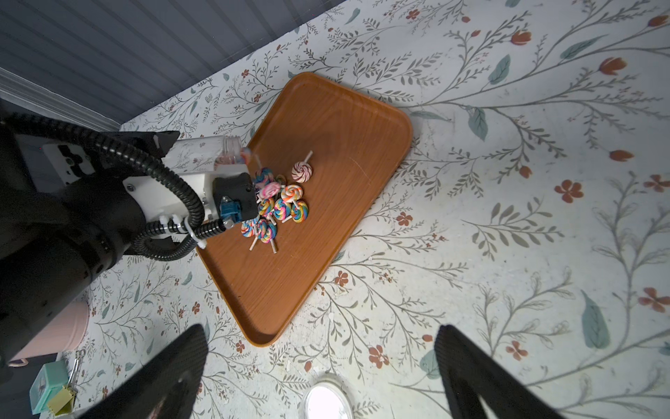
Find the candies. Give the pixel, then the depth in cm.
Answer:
[279, 203], 30.7 cm

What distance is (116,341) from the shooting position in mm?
433

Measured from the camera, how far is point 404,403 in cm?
20.5

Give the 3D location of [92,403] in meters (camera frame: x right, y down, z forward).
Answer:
(-0.417, 0.332, 0.422)

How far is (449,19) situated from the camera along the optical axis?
27.1 cm

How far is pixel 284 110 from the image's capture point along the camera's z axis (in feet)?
1.18

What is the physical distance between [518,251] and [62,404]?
77.3cm

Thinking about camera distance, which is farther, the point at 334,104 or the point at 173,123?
the point at 173,123

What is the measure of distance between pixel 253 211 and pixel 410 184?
16.1 cm

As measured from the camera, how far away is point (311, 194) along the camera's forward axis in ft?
0.98

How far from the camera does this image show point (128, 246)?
170mm

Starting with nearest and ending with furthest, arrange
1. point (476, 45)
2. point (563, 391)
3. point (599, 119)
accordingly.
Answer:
point (563, 391)
point (599, 119)
point (476, 45)

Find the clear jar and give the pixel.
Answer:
(207, 152)

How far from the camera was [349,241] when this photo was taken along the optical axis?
264 mm

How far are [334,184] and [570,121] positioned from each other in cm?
21.9

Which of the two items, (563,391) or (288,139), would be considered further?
(288,139)

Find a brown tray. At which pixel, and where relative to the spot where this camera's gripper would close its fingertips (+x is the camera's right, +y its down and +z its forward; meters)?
[326, 145], offset (0.002, -0.124, 0.211)

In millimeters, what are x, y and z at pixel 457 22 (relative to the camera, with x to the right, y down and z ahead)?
(151, -194, 265)

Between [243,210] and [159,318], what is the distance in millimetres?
344

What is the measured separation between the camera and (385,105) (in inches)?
10.56
